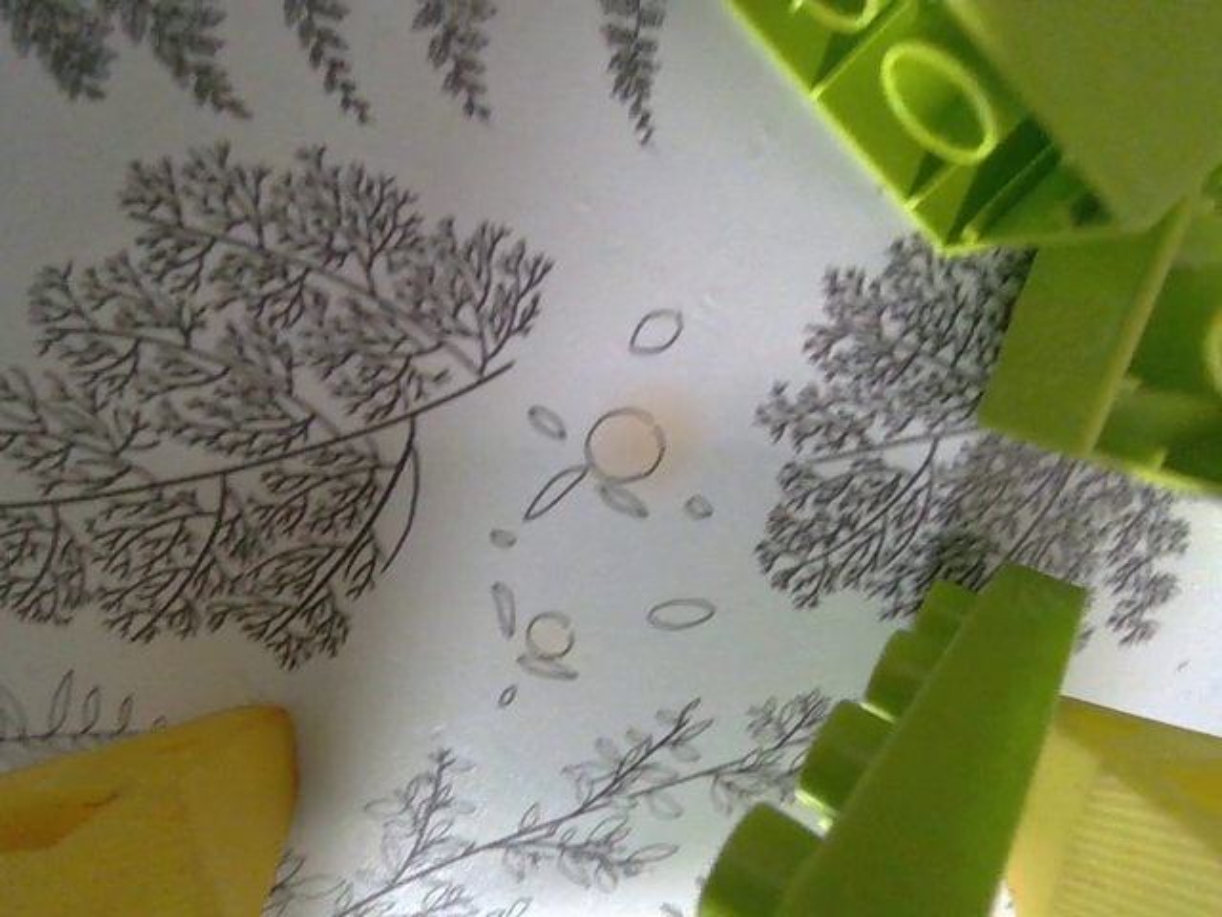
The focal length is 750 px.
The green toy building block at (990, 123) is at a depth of 2.5 inches.
